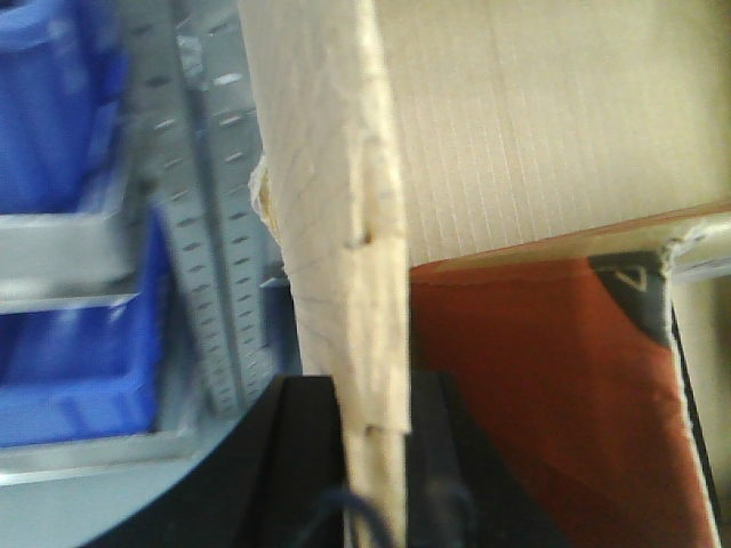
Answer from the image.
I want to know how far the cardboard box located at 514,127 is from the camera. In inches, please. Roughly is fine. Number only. 11
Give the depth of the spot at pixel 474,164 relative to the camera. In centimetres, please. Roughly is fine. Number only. 28
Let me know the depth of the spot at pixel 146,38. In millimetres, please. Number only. 410
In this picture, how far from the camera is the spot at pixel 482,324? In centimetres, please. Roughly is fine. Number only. 18
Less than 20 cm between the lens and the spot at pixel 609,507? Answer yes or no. Yes
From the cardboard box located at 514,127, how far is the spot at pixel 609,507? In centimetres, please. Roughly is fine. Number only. 19
